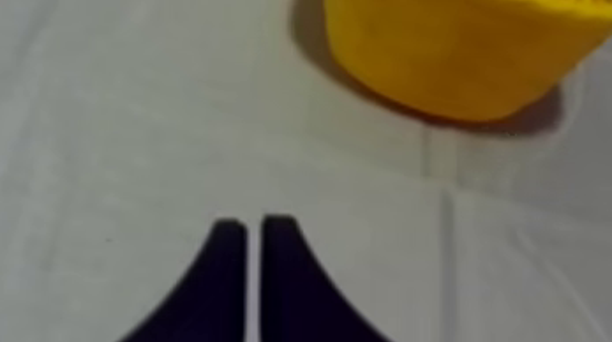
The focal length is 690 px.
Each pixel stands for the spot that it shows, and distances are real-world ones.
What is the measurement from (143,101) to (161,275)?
0.315 feet

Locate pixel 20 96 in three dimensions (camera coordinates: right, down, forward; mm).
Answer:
(-139, -35, 313)

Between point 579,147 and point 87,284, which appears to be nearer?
point 87,284

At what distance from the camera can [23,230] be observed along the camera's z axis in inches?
10.82

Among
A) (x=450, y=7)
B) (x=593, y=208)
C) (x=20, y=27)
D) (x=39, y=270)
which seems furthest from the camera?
(x=593, y=208)

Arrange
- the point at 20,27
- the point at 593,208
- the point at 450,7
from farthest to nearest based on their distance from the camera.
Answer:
1. the point at 593,208
2. the point at 20,27
3. the point at 450,7

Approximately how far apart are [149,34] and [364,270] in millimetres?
171

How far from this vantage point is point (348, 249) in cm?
31.8

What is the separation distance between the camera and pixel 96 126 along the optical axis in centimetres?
31.7

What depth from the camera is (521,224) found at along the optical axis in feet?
1.173

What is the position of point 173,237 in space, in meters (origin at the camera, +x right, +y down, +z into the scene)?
(-0.057, 0.029, 0.295)

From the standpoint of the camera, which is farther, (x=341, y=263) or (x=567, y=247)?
(x=567, y=247)

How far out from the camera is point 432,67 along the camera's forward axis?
347 millimetres

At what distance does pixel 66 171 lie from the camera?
297 millimetres

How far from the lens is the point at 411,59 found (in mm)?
346

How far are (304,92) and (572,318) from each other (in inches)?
7.35

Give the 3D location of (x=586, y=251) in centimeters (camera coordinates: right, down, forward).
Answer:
(15.7, 4.7, 36.0)

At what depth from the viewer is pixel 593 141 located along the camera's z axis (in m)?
0.418

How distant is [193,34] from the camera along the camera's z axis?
37.0 cm

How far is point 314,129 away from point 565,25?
0.453ft

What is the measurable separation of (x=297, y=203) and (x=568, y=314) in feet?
0.498

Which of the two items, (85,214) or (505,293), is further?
(505,293)

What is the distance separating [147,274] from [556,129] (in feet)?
0.880
